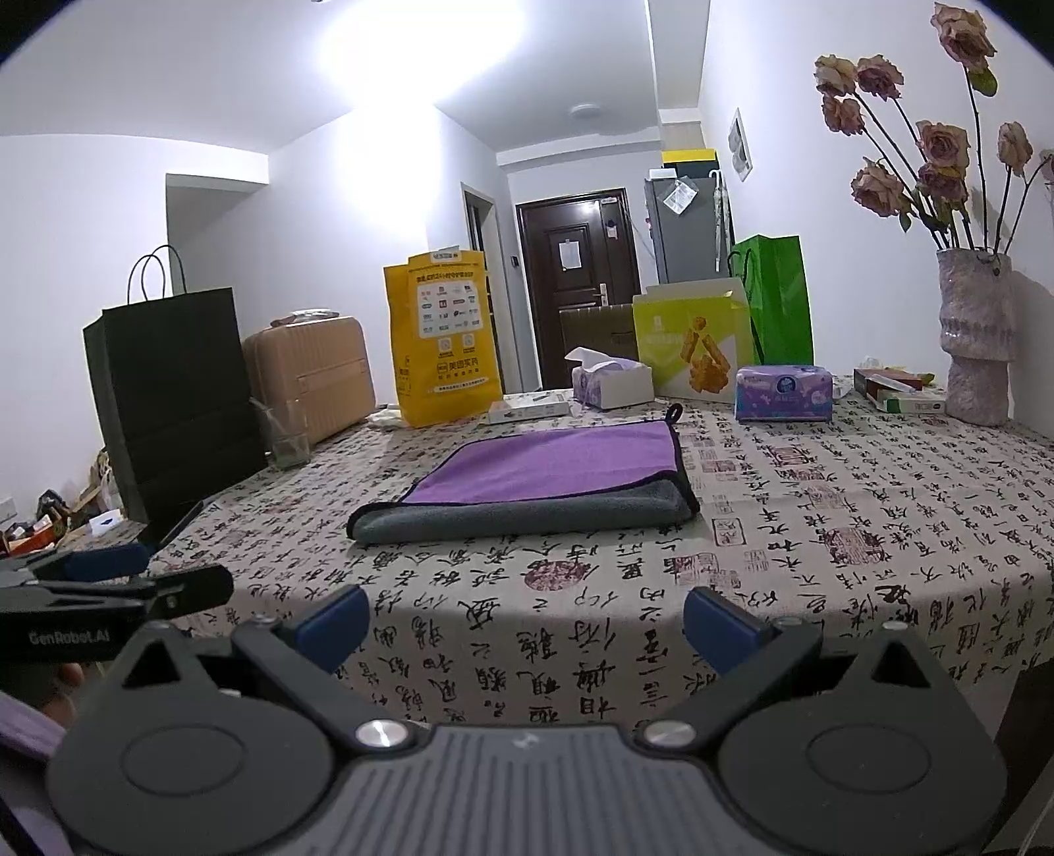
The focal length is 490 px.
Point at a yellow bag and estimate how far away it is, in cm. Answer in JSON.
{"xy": [444, 355], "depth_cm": 82.8}
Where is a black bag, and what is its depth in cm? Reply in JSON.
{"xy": [166, 363], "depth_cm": 56.4}
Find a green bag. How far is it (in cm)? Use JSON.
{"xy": [770, 265], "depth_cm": 66.4}
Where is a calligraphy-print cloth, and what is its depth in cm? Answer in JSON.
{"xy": [858, 521], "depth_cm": 31.2}
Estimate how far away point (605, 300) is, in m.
4.807
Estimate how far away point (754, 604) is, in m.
0.252
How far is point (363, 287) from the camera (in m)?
3.092
